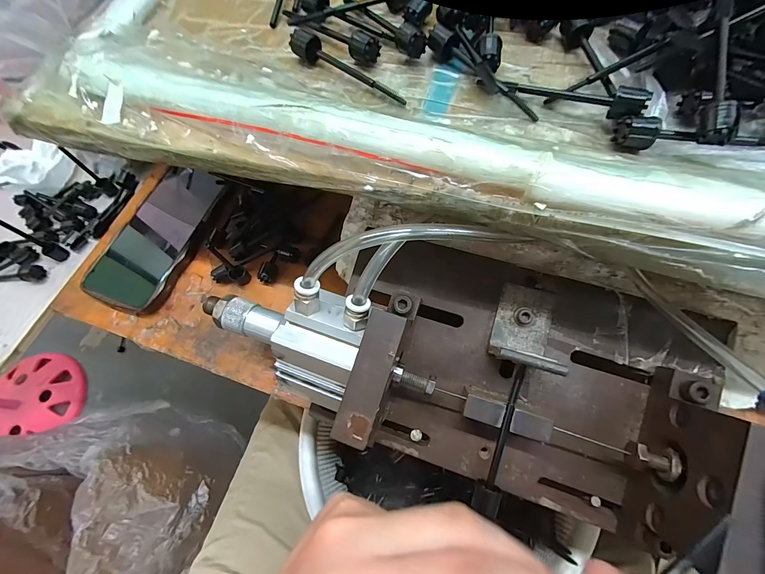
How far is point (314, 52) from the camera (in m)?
0.198
